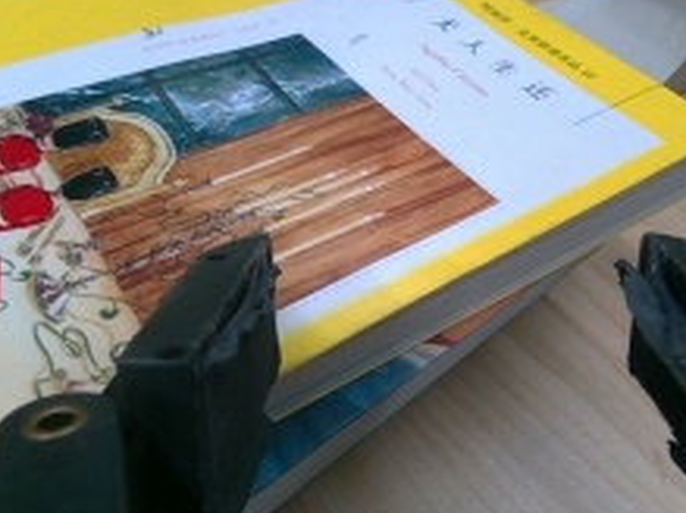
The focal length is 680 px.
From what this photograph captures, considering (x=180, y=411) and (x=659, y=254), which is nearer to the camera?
(x=180, y=411)

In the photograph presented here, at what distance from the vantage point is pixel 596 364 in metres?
0.198

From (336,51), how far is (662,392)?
120mm

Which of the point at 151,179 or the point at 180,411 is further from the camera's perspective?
the point at 151,179

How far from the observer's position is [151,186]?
0.455 feet

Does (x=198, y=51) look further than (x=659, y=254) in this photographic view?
Yes

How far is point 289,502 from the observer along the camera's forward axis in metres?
0.166

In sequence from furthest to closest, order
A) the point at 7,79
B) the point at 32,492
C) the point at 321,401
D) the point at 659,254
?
the point at 7,79
the point at 321,401
the point at 659,254
the point at 32,492

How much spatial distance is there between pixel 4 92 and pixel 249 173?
0.055m

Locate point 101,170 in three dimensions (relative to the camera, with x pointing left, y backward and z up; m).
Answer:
(0.048, -0.140, 0.017)

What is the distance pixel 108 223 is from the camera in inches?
5.15

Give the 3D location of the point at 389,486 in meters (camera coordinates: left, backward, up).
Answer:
(-0.012, -0.170, -0.057)

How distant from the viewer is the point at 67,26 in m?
0.173

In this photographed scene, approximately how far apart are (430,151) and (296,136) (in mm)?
30

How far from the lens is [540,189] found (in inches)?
5.28

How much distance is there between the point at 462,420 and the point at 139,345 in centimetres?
12.9

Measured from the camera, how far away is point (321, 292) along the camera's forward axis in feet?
0.382

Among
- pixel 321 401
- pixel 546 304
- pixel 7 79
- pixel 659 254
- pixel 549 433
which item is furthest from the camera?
pixel 546 304

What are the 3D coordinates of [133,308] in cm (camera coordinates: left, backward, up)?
(3.0, -10.0, -0.7)

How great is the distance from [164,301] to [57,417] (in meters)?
0.017

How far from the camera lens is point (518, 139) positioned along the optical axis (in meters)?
0.151

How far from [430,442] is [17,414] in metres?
0.127

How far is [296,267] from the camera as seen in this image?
0.116 metres
